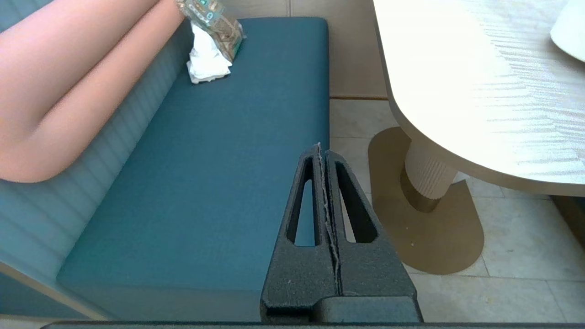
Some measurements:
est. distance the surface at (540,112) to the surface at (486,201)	1007 mm
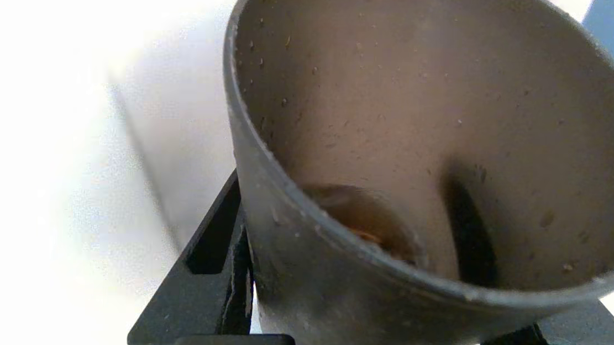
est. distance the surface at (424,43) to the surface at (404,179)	58 mm
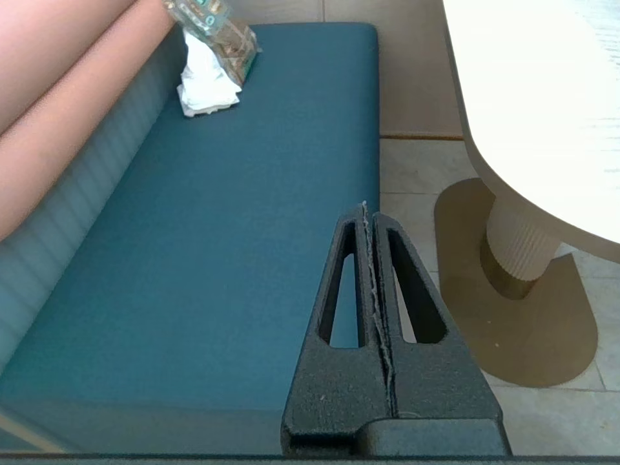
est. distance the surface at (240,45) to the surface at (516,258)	874 mm
